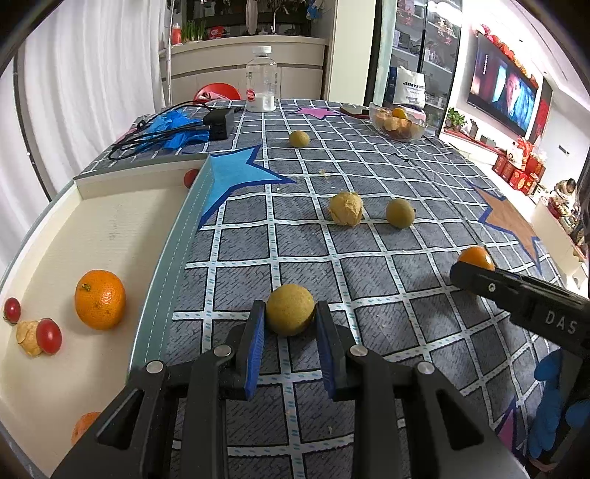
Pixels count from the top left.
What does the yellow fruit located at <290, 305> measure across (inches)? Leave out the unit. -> 0.9
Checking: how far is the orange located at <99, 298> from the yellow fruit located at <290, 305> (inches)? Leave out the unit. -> 4.3
